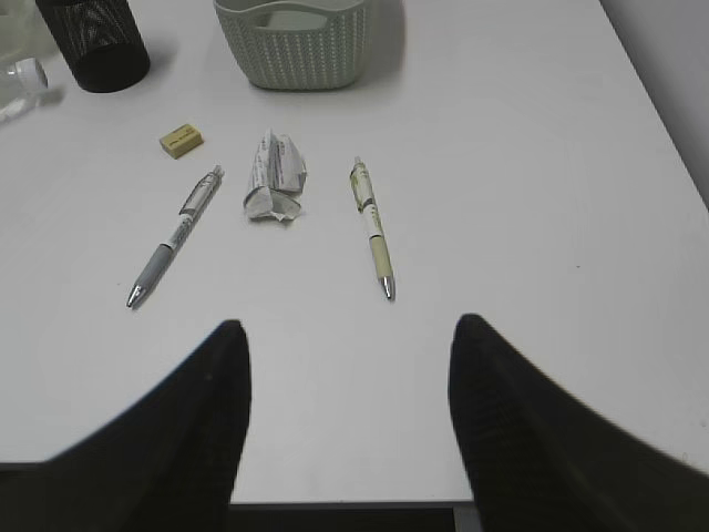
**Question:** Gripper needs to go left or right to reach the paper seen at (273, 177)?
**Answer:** Left.

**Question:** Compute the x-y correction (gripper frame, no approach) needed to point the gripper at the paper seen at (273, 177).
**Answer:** Left by 5.7 cm; down by 5.8 cm.

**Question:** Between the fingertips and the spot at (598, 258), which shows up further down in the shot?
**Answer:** The fingertips.

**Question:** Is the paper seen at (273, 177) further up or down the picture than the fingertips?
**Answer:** Up.

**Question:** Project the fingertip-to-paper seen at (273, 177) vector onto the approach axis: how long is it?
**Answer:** Roughly 32.2 cm.

